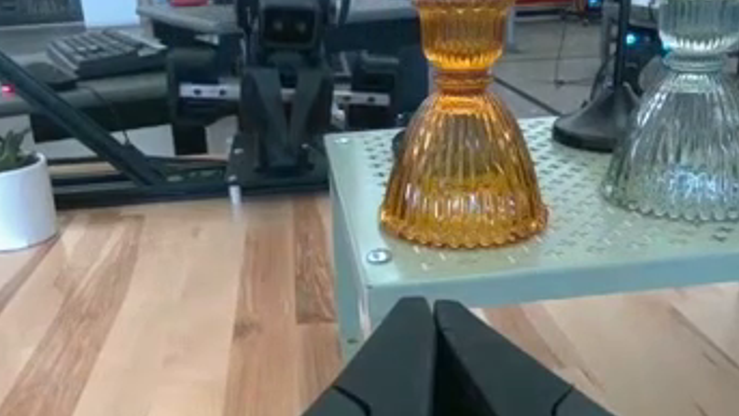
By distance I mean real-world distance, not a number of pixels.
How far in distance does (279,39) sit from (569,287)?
39.3 cm

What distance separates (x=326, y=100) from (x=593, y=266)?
370 millimetres

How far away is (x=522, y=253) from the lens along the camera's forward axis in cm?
25.6

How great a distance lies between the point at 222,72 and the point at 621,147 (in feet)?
1.239

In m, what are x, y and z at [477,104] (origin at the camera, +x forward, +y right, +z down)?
(0.273, 0.042, -0.040)

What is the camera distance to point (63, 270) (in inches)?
23.07

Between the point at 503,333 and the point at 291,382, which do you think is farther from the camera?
the point at 503,333

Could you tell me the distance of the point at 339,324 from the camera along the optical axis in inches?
19.14

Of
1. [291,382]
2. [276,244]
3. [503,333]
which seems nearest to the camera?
[291,382]

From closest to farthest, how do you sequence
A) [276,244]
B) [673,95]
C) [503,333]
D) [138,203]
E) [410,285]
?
[410,285], [673,95], [503,333], [276,244], [138,203]

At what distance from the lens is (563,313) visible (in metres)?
0.487

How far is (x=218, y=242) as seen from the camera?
0.633 meters

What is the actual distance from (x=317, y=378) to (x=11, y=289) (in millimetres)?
289

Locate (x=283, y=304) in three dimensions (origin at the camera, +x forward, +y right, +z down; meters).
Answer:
(0.518, -0.063, 0.071)

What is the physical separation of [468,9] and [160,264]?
41.7 centimetres

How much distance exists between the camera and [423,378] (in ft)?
0.253

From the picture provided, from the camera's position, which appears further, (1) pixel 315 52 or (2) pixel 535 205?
(1) pixel 315 52

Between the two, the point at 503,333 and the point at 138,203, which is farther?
the point at 138,203

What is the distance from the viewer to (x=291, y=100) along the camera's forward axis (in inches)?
22.11

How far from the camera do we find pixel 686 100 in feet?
0.943

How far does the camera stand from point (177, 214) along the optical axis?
703 mm

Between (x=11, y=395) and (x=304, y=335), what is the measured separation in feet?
0.600

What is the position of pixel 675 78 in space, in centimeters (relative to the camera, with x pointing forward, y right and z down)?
(29.1, 12.6, -5.3)
